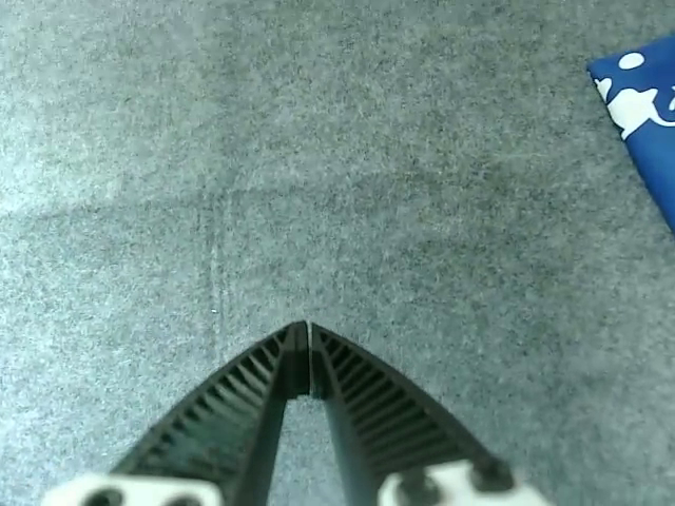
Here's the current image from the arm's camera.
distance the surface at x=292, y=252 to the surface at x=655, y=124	21.1 cm
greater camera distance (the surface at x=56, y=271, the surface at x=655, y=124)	the surface at x=56, y=271
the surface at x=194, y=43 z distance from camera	32.5 cm
